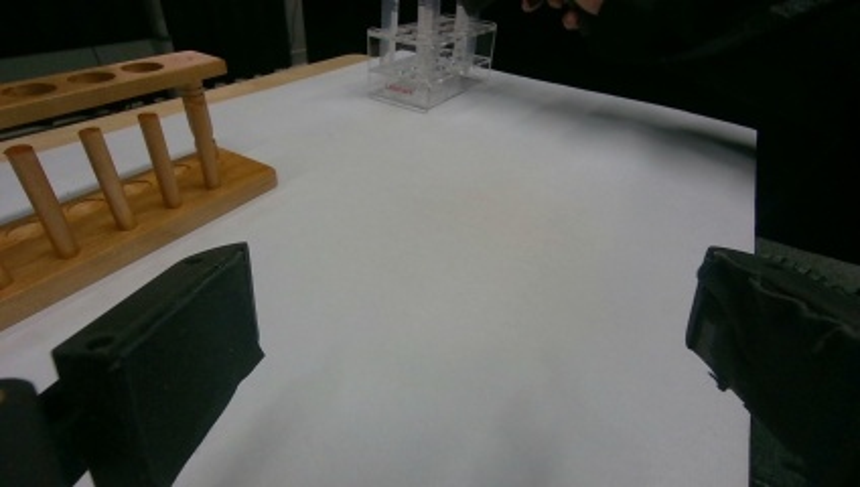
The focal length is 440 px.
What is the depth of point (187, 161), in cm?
32.2
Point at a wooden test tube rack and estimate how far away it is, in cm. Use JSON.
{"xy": [84, 236], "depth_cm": 24.2}
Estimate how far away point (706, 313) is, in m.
0.084
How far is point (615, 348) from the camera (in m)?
0.220
